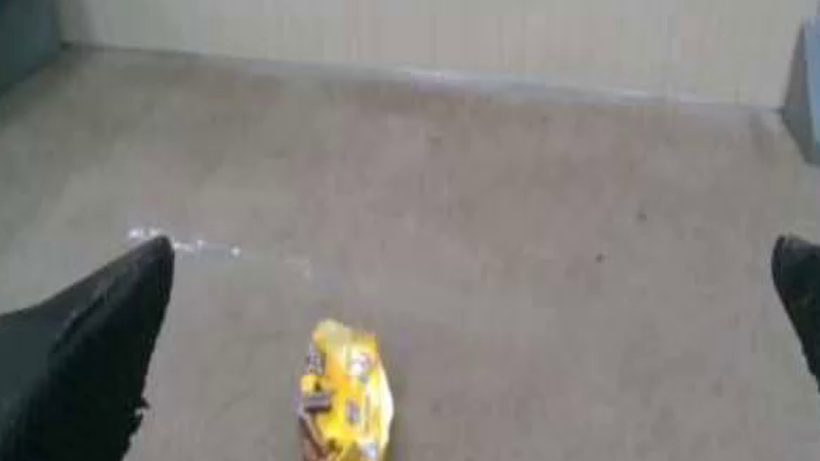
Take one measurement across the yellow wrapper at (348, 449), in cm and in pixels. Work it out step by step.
Real span ≈ 6.5 cm
Edges: (303, 447), (384, 452)
Span in the image = √((384 − 303)² + (452 − 447)²) = 81 px
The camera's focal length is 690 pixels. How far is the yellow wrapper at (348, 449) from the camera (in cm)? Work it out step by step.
Depth = focal length × real span / span in the image = 690 × 6.5 / 81 = 55.4 cm
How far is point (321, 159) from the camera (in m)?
0.934
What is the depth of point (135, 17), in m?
1.211
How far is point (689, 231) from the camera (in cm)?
79.2
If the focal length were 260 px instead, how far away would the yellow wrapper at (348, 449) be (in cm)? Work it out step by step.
Depth = focal length × real span / span in the image = 260 × 6.5 / 81 = 20.9 cm
